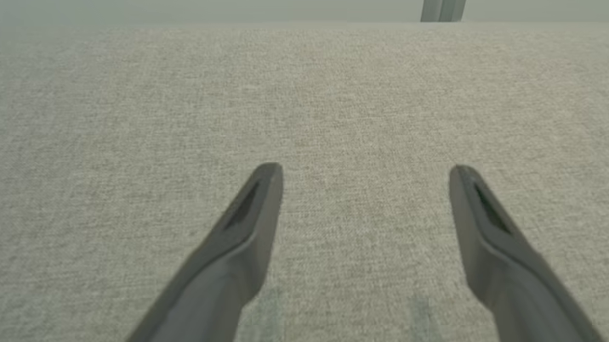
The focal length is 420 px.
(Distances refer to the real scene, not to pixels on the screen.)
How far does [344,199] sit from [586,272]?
9.0cm

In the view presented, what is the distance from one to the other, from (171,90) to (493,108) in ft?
0.558

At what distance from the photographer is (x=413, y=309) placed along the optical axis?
0.129 meters

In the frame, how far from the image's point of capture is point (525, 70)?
24.6 cm

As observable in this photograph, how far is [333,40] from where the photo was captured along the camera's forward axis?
28.3 centimetres

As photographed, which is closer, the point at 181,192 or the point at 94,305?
the point at 94,305

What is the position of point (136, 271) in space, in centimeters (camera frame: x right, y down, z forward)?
(-5.4, 3.3, 14.2)

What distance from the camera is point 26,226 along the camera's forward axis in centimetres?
15.6

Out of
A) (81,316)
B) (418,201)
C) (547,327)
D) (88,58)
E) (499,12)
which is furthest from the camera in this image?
(499,12)

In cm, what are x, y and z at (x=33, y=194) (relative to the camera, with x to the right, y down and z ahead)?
(-10.3, 0.9, 16.7)

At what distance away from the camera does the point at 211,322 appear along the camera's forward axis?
0.234 ft

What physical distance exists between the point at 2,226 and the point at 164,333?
0.125 m

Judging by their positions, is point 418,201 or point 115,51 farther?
point 115,51

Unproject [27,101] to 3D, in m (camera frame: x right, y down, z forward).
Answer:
(-0.138, -0.035, 0.219)

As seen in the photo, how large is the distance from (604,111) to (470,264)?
187 mm

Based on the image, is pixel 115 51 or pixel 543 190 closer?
pixel 543 190

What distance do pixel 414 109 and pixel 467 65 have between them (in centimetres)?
7.1

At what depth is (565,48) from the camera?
278 mm

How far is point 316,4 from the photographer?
1.962 ft

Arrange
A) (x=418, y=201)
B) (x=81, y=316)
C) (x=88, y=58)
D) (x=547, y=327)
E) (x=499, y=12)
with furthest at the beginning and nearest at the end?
(x=499, y=12), (x=88, y=58), (x=418, y=201), (x=81, y=316), (x=547, y=327)

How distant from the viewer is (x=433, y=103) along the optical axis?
0.212 m

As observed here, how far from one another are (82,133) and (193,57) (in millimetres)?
87

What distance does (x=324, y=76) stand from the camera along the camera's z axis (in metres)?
0.236
